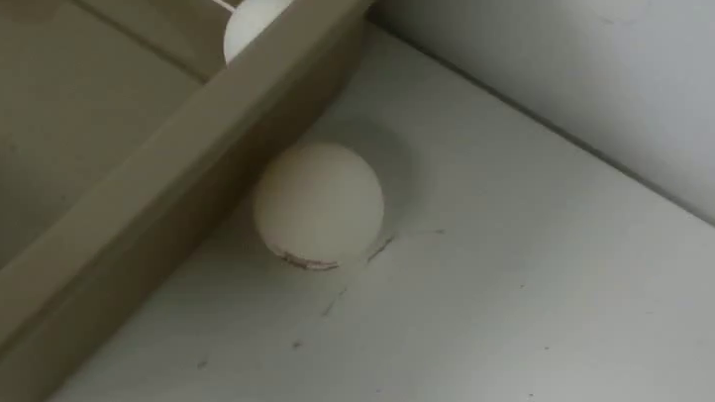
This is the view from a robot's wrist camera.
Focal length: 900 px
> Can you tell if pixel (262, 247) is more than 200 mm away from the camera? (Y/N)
Y
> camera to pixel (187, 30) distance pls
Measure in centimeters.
32.4 cm
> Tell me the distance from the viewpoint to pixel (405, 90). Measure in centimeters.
31.8 cm
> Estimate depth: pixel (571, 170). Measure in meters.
0.297 m
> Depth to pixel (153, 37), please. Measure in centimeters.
32.3 cm
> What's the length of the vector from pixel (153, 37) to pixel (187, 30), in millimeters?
12 mm
